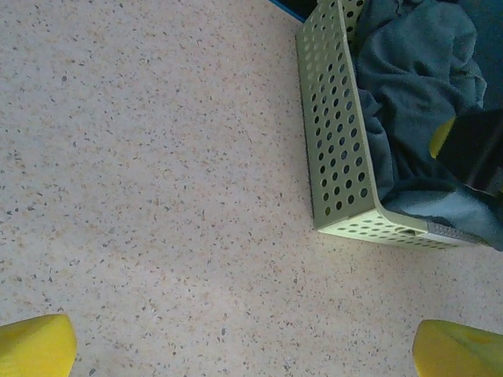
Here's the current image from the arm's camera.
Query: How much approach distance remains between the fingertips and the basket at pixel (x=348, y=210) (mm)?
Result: 201mm.
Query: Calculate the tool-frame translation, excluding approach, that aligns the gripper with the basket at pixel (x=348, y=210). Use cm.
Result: 9.2cm to the right; 6.3cm down.
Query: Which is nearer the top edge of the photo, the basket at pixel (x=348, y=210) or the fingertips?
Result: The basket at pixel (x=348, y=210).
